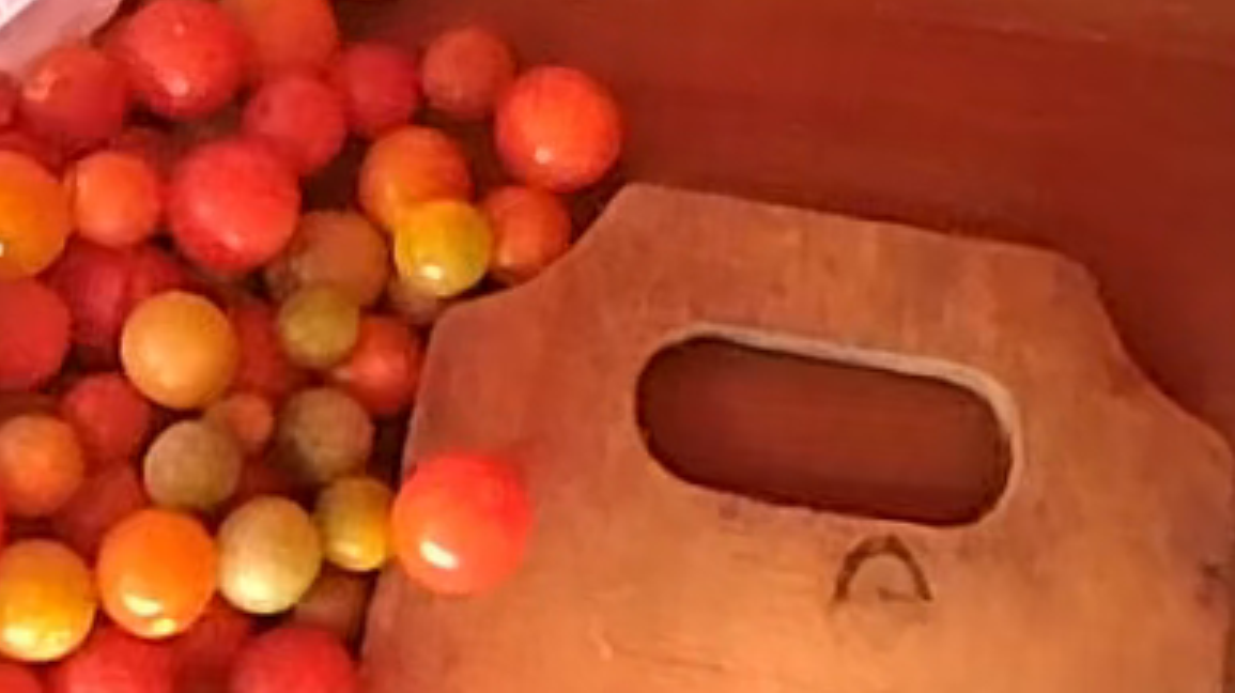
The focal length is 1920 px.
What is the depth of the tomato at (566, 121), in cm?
33.8
